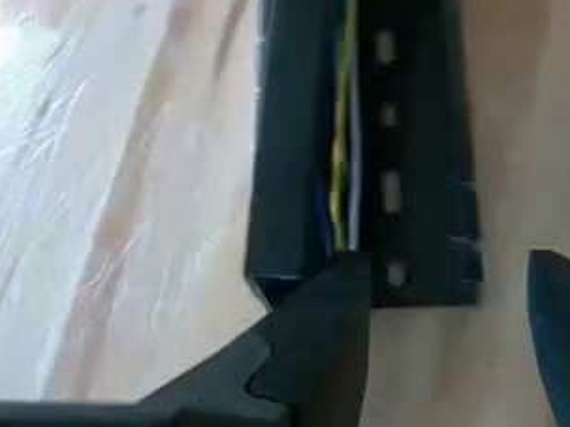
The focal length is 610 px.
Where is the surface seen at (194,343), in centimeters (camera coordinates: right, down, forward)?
(-2.6, 3.9, 19.4)

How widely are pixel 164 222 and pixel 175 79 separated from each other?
0.167 ft

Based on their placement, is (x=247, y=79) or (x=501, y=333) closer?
(x=501, y=333)

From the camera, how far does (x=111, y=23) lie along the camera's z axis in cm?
23.5

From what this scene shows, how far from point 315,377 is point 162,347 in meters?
0.138

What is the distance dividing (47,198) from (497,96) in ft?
0.507

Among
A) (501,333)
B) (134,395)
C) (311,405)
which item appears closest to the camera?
(311,405)

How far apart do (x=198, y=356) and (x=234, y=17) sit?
0.115 metres

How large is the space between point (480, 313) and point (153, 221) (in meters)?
0.108

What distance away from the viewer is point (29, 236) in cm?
22.3

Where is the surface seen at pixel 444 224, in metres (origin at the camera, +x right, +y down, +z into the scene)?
(0.047, 0.003, 0.174)

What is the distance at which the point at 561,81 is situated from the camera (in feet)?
0.572

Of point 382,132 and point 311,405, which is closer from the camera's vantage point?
point 311,405

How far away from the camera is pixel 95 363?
8.00 inches

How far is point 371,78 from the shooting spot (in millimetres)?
187

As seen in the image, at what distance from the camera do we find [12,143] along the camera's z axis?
0.770 ft

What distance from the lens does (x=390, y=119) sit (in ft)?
0.602

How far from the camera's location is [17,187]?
0.751ft

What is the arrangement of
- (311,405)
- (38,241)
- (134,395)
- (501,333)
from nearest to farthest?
(311,405) → (501,333) → (134,395) → (38,241)

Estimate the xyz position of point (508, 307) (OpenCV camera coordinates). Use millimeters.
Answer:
(63, 27, 165)

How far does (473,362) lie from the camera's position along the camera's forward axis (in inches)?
6.51

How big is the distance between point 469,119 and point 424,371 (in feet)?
0.250

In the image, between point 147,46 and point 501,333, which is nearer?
point 501,333
